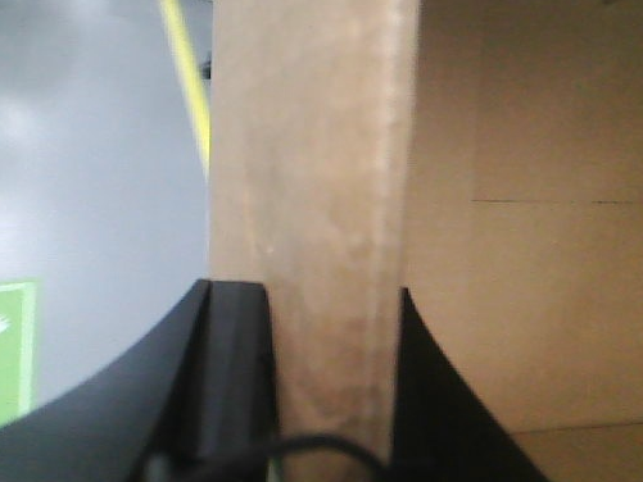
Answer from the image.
The z-distance from the camera to the surface at 575,155 is 0.352 m.
The z-distance from the camera to the surface at 553,409 is 0.366 m.
The z-distance from the camera to the surface at 415,26 is 0.074 m.
The z-distance from the camera to the surface at 299,103 is 0.100 m.
The z-distance from the camera to the surface at 243,378 is 0.091 m.
